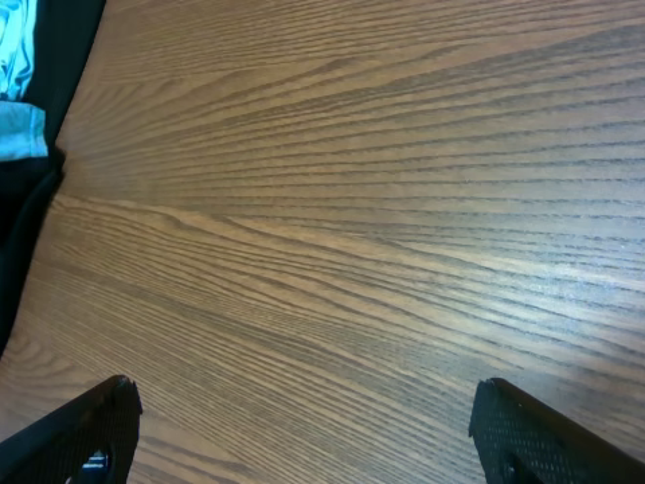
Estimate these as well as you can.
the spot at <311, 209> distance from lens: 11.6 inches
which farther the spot at <495, 34> or the spot at <313, 78>: the spot at <313, 78>
the spot at <304, 291> z distance from camera: 11.3 inches
farther of the spot at <530, 363> and the spot at <414, 70>: the spot at <414, 70>
the spot at <305, 191> camera depth: 11.8 inches
est. distance the spot at <495, 34> to the spot at <530, 363>: 7.0 inches
